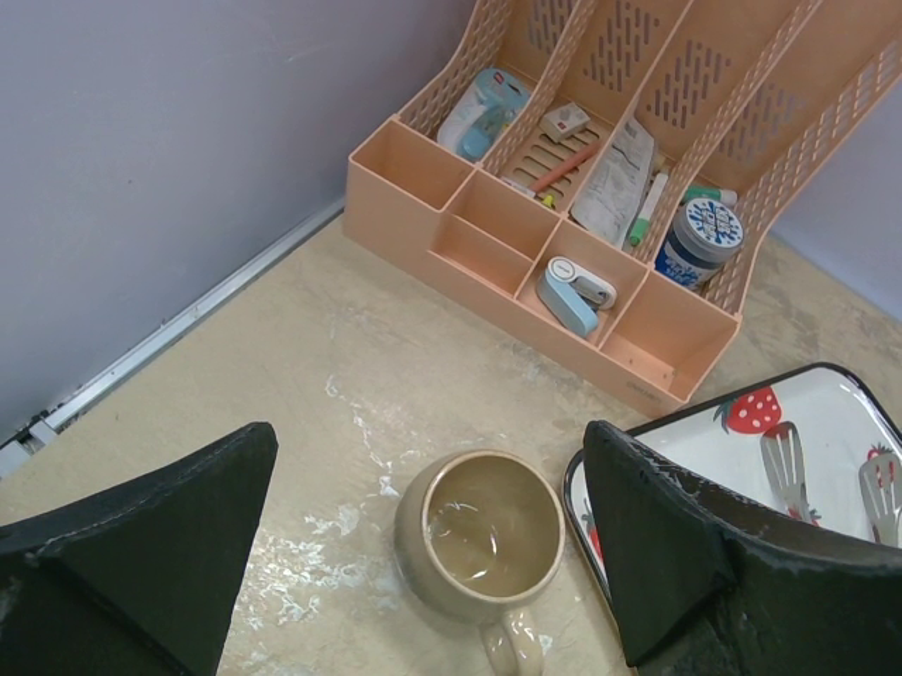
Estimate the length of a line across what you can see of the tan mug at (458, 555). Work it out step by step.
Physical size: about 9.2 cm
Edge pixels: (395, 544), (554, 572)
Size in pixels = sqrt((554 - 395)^2 + (572 - 544)^2) = 161 px
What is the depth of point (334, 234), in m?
0.485
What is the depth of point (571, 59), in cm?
57.6
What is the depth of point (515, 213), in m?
0.450
